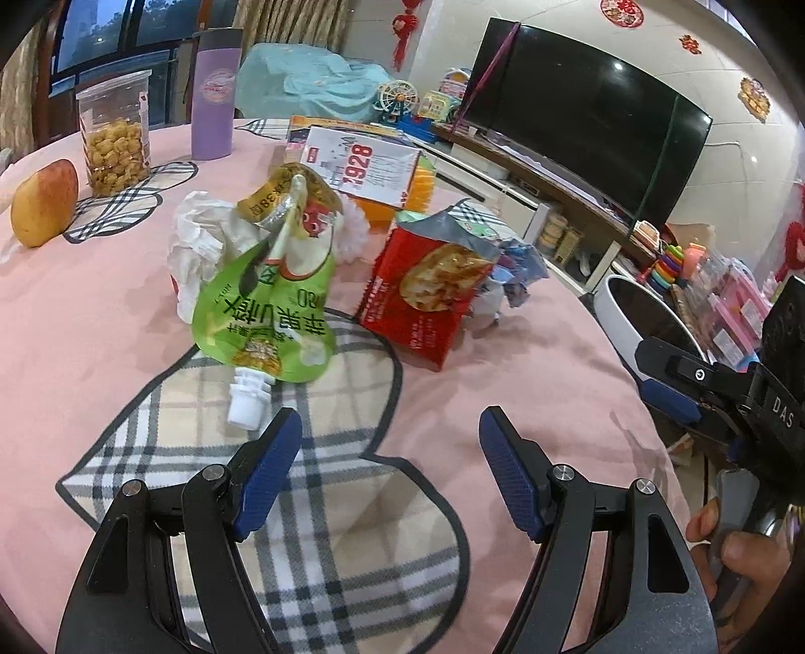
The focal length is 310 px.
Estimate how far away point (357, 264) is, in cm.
23.0
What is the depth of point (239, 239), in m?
0.143
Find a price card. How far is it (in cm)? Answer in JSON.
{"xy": [373, 169], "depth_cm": 19.9}
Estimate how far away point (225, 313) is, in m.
0.133
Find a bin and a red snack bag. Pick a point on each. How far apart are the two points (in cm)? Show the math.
Bin: pixel (649, 321), depth: about 33.3 cm
Red snack bag: pixel (427, 294), depth: about 16.0 cm
Difference in the image plane: about 36.2 cm
Depth difference = 33.3 - 16.0 = 17.3 cm
Distance = sqrt(difference in the image plane^2 + depth difference^2) = sqrt(36.2^2 + 17.3^2) = 40.1 cm
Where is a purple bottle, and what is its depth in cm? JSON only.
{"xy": [214, 97], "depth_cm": 26.4}
